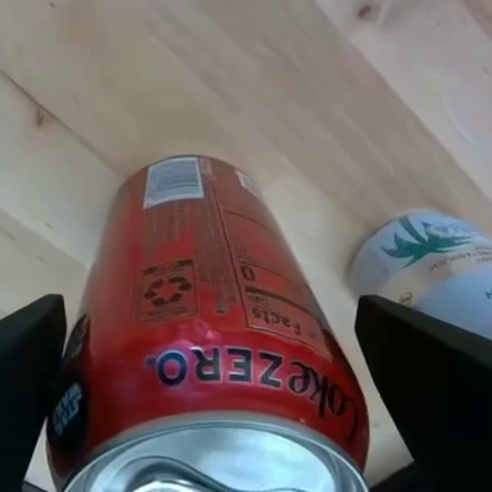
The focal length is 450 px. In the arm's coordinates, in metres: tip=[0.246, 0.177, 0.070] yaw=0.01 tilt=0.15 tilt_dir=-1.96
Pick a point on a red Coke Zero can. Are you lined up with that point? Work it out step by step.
Red Coke Zero can: pixel (211, 340)
Spot straight below the gripper: (223, 317)
Offset right in the picture ≈ -0.004 m
Offset up in the picture ≈ 0.017 m, after correcting for the viewing angle (in raw pixels, the point is below the landing spot)
Picture right, in the arm's axes = (cos(yaw), sin(yaw)) = (cos(0.01), sin(0.01)) = (1.000, 0.010)
Picture up, in the arm's axes = (-sin(yaw), cos(yaw)) = (-0.010, 1.000)
Move = offset right × picture right + offset up × picture up = -0.004 × (1.000, 0.010) + 0.017 × (-0.010, 1.000) = (-0.004, 0.017) m
Goal = tip + move = (0.246, 0.177) + (-0.004, 0.017) = (0.242, 0.194) m
Length of the move = √((-0.004)² + 0.017²) = 0.017 m
Lined up (within 0.02 m)? 0.017 < 0.02, so yes
